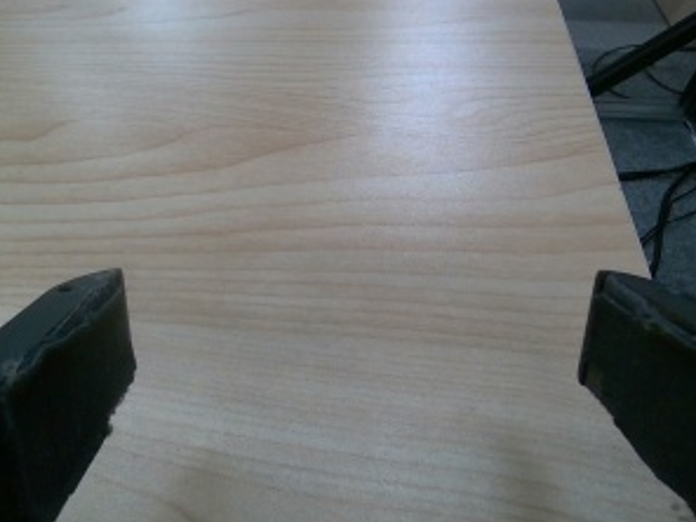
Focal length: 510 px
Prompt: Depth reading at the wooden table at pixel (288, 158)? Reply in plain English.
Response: I'd estimate 17.8 cm.

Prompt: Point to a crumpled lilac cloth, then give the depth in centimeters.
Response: This photo doesn't show any crumpled lilac cloth.

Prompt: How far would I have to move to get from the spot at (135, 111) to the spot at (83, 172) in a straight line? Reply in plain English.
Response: It comes to 3.7 cm.

